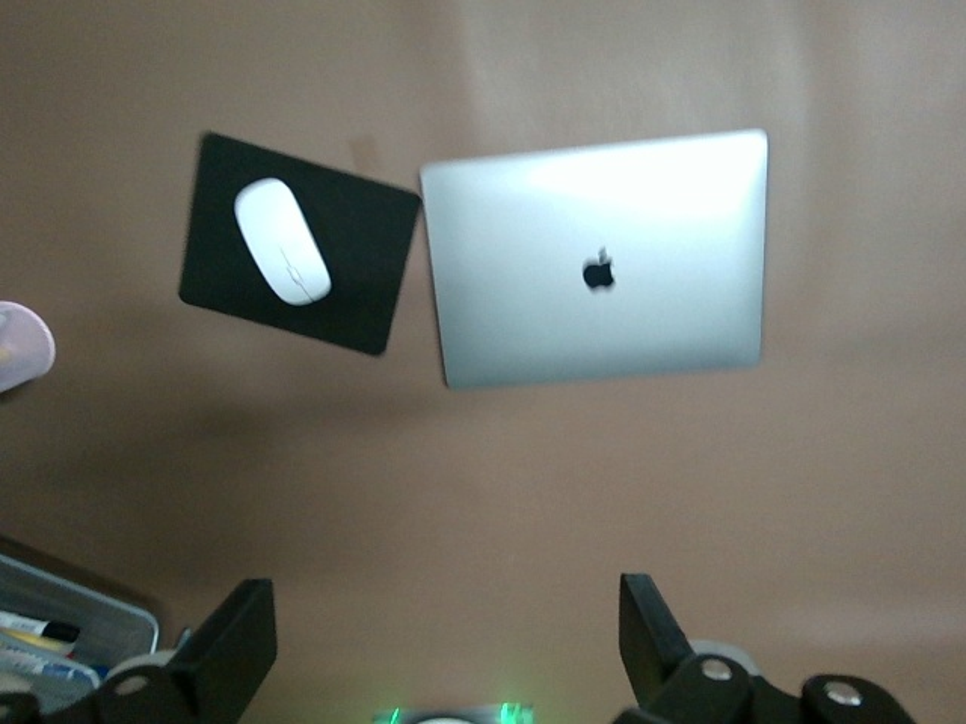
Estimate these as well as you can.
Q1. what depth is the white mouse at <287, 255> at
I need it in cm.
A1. 52.7 centimeters.

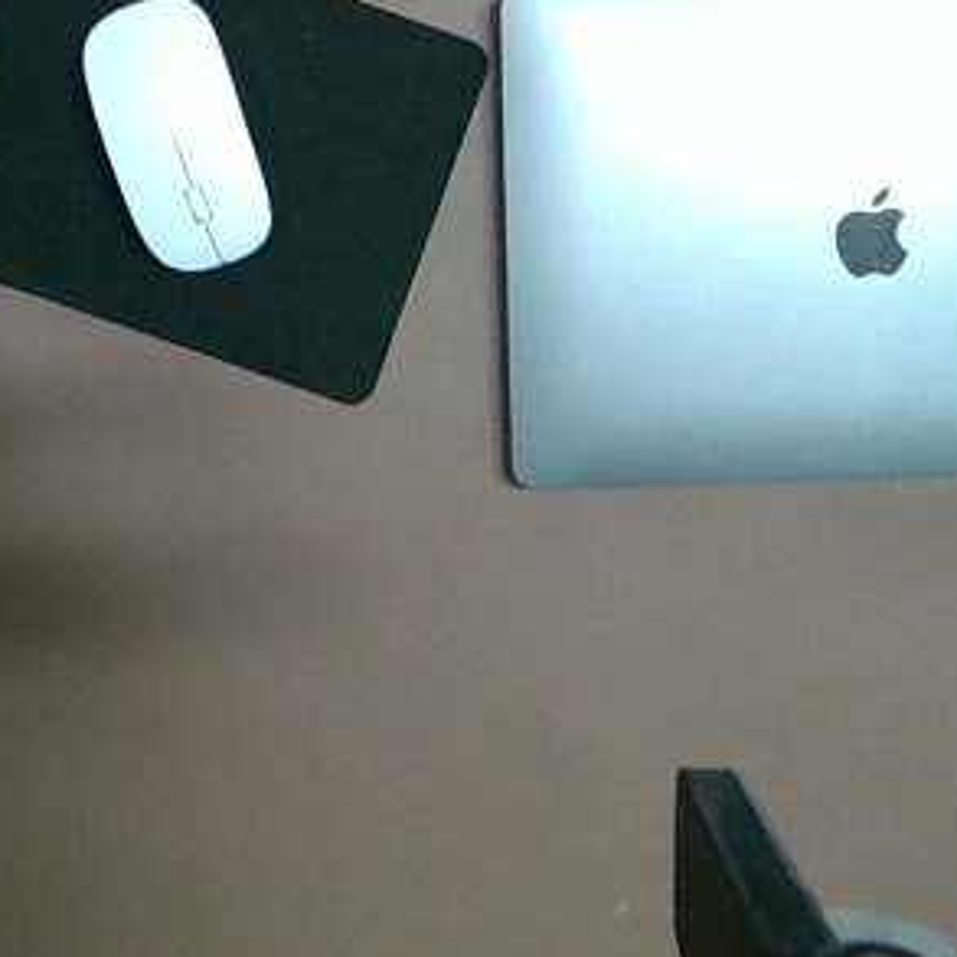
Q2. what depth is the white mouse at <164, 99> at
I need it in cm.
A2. 50.7 centimeters.

